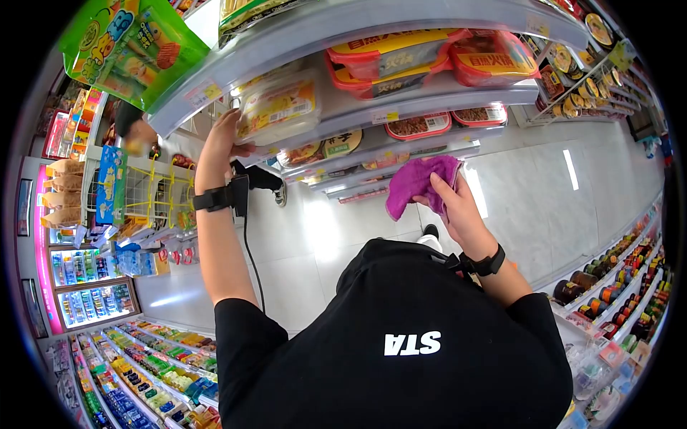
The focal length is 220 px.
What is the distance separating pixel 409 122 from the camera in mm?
472

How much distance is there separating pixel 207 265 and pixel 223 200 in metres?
0.116

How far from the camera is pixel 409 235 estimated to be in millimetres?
1338

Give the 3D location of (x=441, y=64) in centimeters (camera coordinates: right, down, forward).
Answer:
(15.2, -23.8, 25.8)

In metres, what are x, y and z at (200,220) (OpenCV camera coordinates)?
(-0.236, 0.006, 0.306)

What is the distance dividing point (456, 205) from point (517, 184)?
135.3cm

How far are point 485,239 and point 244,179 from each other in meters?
0.409

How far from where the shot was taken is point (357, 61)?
217 mm

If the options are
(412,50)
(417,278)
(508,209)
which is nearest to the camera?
(412,50)

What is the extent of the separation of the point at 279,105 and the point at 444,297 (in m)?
0.385

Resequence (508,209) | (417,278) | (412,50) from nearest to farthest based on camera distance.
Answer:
(412,50), (417,278), (508,209)

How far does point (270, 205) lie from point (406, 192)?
132.5 cm

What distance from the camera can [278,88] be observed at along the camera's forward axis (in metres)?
0.342

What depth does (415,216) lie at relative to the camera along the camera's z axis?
4.231 ft

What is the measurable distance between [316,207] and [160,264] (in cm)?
185.2

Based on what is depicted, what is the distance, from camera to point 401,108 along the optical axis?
0.361m

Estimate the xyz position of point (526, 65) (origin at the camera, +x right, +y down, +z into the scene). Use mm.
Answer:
(327, -271, 215)

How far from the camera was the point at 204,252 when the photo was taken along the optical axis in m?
0.310

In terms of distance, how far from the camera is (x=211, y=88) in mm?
194

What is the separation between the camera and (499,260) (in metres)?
0.293

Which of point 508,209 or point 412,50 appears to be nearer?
point 412,50

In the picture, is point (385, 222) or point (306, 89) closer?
point (306, 89)

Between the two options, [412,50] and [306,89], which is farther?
[306,89]
